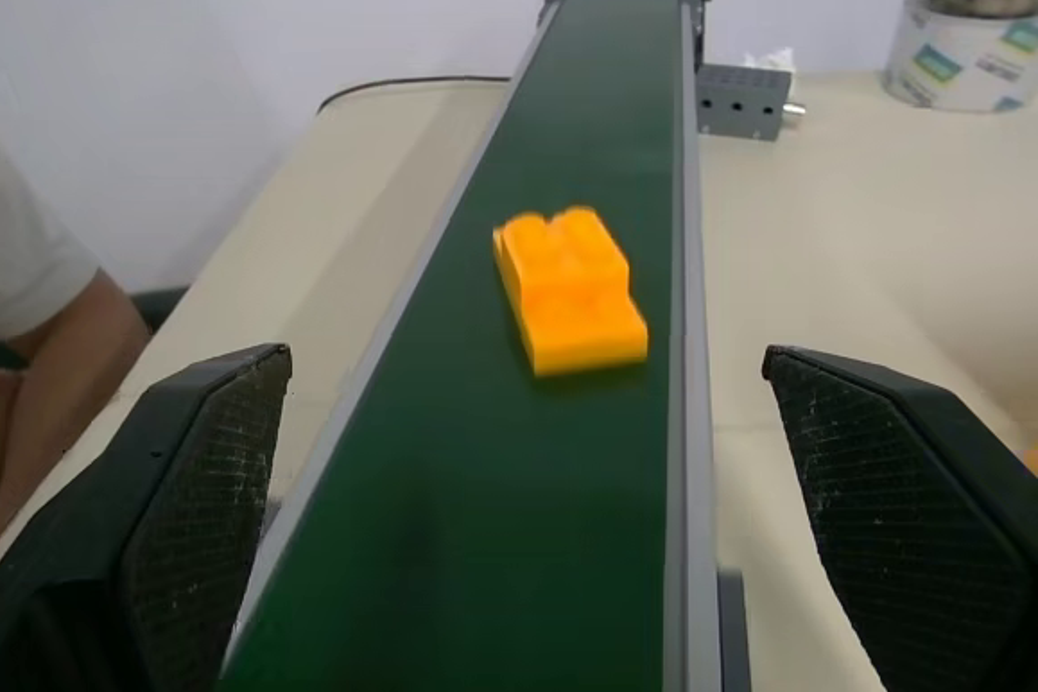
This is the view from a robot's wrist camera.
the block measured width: 32 mm
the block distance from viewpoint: 182 mm
